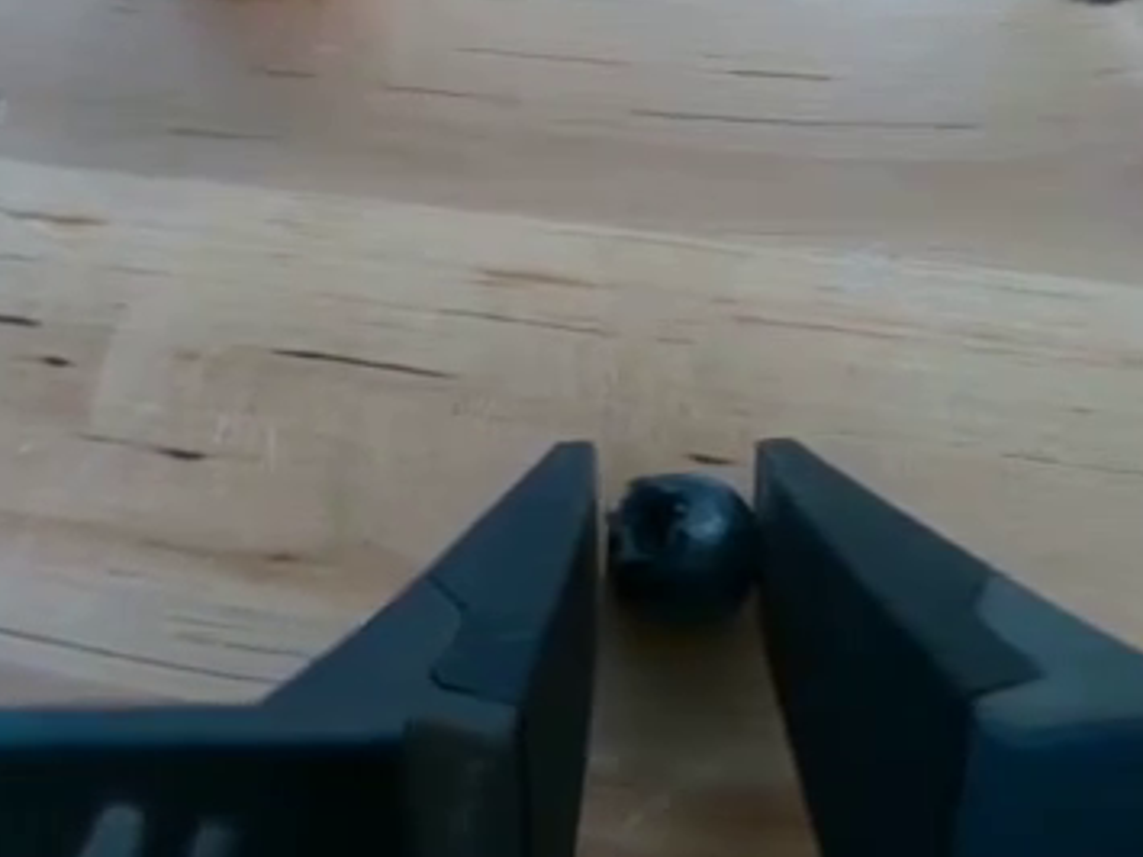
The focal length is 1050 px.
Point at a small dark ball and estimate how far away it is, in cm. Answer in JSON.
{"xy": [684, 533], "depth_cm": 9.6}
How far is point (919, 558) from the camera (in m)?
0.078
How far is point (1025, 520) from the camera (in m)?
0.110
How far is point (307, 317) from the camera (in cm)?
12.0
